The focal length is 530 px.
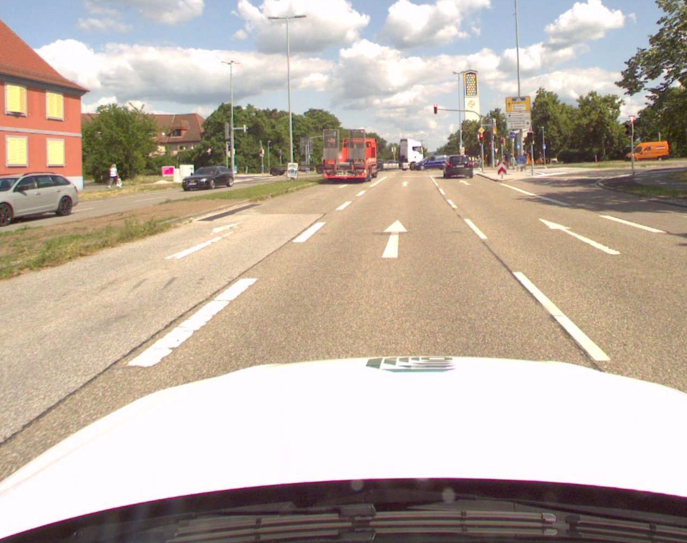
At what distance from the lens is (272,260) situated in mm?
8480

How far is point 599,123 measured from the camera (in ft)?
219

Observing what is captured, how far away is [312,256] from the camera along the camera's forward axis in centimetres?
865

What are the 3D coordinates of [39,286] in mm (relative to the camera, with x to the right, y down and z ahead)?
(-3694, 119, 7197)

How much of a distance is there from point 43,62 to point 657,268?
3645 cm

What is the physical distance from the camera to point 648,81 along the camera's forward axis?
22.6 m

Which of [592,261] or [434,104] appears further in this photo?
[434,104]

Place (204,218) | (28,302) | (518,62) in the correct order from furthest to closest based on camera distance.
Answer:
1. (518,62)
2. (204,218)
3. (28,302)

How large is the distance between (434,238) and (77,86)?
32.1 metres

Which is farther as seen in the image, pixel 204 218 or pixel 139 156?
pixel 139 156

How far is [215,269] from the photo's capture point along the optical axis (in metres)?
7.93

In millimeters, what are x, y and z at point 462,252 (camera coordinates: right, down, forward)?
(1950, -299, 8482)

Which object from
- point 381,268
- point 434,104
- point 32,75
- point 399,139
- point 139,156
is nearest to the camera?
point 381,268

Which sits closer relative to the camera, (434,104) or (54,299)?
(54,299)

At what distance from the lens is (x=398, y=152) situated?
210 ft

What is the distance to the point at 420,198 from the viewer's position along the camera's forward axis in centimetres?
1941

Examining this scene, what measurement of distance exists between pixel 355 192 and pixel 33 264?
1663cm

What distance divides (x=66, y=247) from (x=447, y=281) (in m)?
6.18

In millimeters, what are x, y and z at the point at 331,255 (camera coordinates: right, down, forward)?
(-144, -281, 8673)

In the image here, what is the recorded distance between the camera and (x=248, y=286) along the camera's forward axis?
6.80 meters

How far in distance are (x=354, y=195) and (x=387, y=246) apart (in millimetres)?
12876

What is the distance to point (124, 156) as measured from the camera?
44.0m

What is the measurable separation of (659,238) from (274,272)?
688 cm
